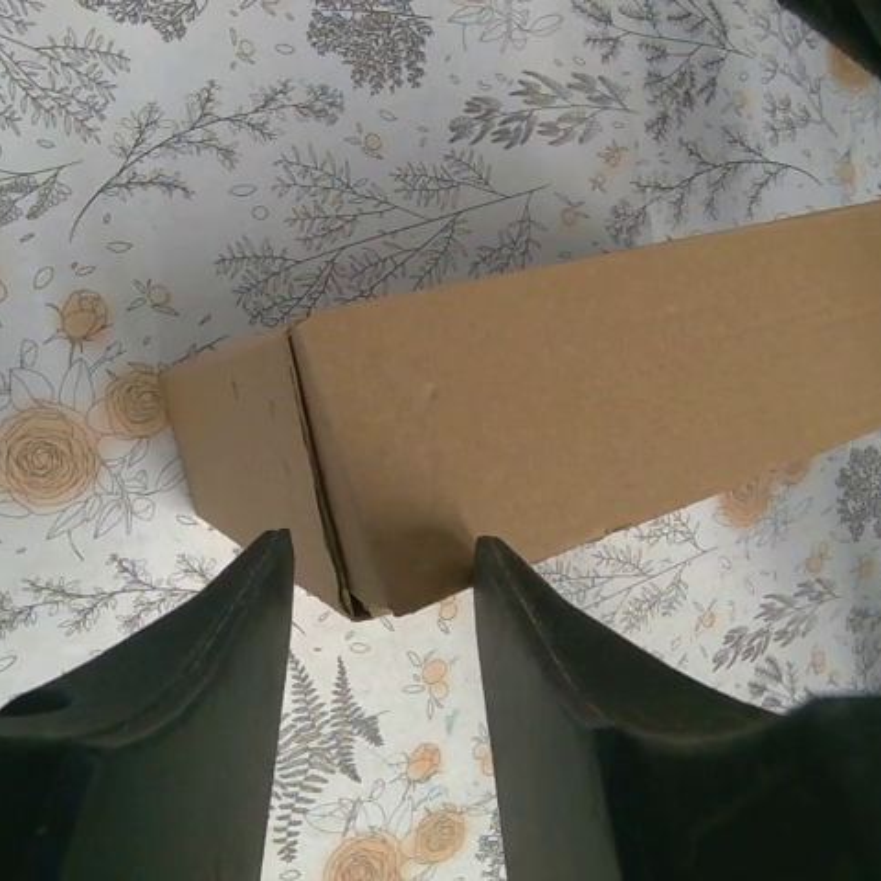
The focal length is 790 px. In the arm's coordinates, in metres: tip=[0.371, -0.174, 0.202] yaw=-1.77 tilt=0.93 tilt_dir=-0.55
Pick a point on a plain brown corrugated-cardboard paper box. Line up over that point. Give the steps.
Plain brown corrugated-cardboard paper box: at (538, 404)
Going straight down, the gripper lands at: (379, 545)
Offset right in the image ≈ 0.035 m
Offset up in the image ≈ 0.028 m
Image right, in the arm's axes = (cos(yaw), sin(yaw)) = (cos(-1.77), sin(-1.77)) = (-0.198, -0.980)
Image up, in the arm's axes = (-sin(yaw), cos(yaw)) = (0.980, -0.198)
Move = offset right × image right + offset up × image up = 0.035 × (-0.198, -0.980) + 0.028 × (0.980, -0.198) = (0.021, -0.040) m
Goal = tip + move = (0.371, -0.174) + (0.021, -0.040) = (0.392, -0.214) m
Distance to move = √(0.021² + (-0.040)²) = 0.045 m
Lined up before the move (within 0.02 m)? 0.045 ≥ 0.02, so no
